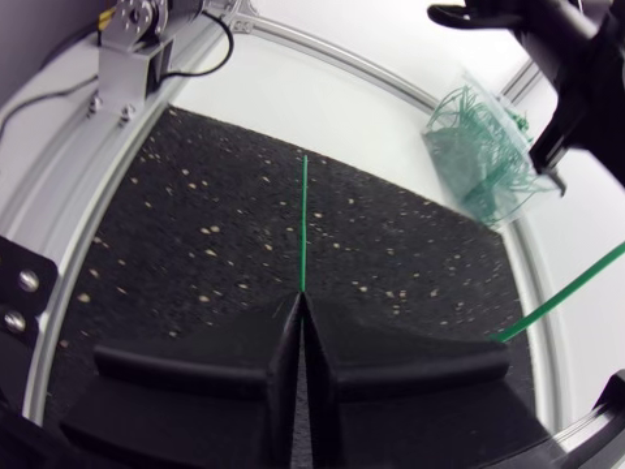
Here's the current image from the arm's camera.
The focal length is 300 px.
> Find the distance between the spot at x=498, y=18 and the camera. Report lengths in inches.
4.9 in.
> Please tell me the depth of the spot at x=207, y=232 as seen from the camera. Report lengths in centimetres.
23.5 cm.
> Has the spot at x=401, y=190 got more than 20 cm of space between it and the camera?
Yes.
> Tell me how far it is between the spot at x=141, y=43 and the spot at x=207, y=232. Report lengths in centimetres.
18.7 cm.
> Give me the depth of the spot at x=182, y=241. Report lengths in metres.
0.220 m.
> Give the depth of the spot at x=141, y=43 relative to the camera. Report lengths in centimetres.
19.2 cm.
